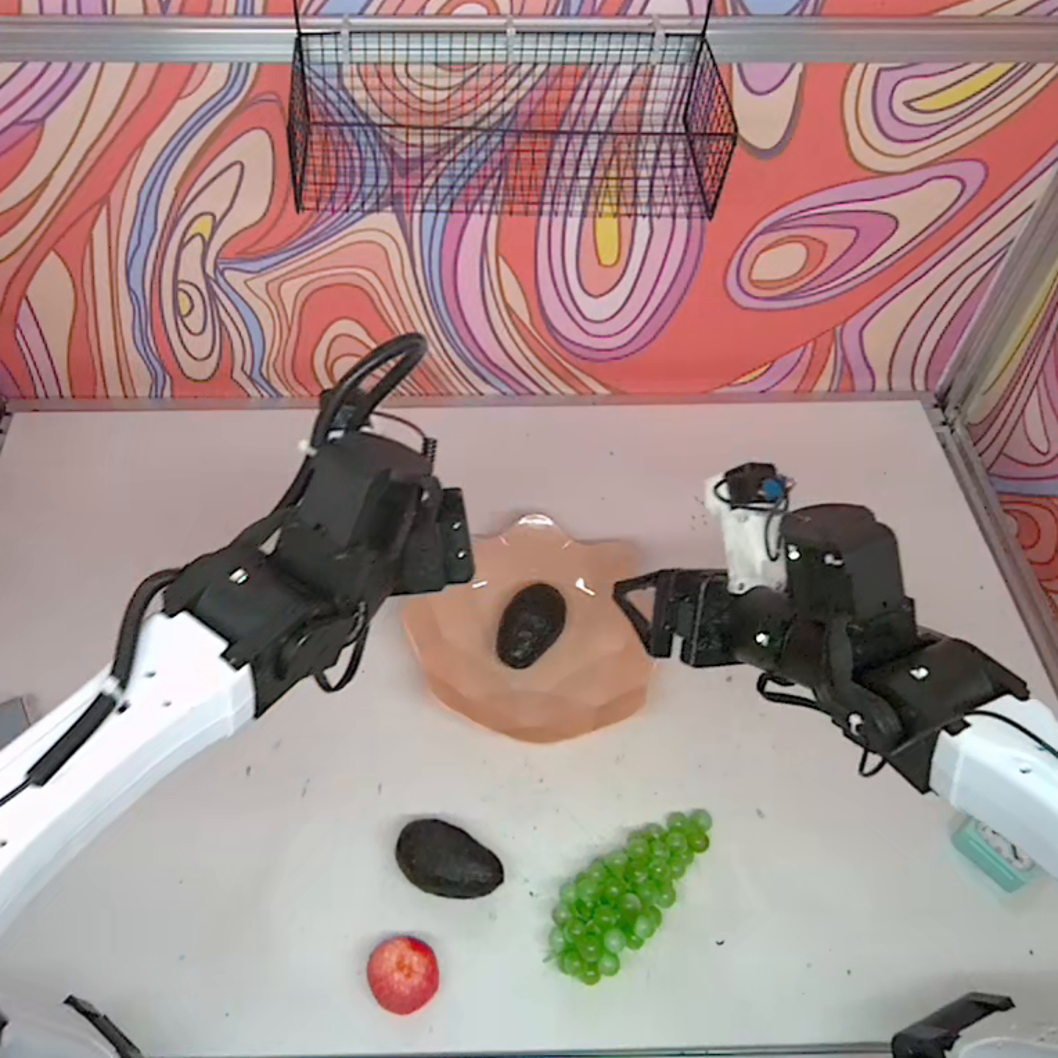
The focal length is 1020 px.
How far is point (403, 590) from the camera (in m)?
0.707
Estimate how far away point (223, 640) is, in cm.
51.5
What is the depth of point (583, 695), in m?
0.975
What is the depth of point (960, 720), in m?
0.556
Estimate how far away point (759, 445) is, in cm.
122.7
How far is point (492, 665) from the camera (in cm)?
99.8
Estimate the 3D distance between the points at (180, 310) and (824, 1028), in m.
0.954
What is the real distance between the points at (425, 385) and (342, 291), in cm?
17.2
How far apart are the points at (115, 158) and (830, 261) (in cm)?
78.5
